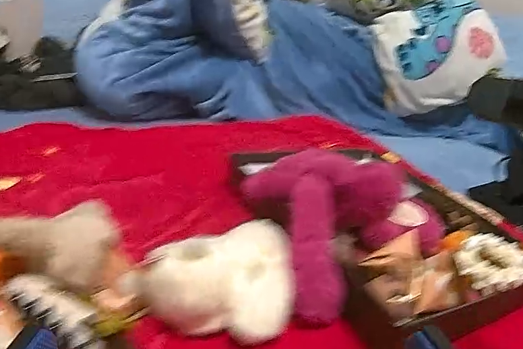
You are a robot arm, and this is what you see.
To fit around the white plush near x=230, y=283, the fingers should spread 9.4 centimeters.
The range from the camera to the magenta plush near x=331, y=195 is 30.4 centimeters.
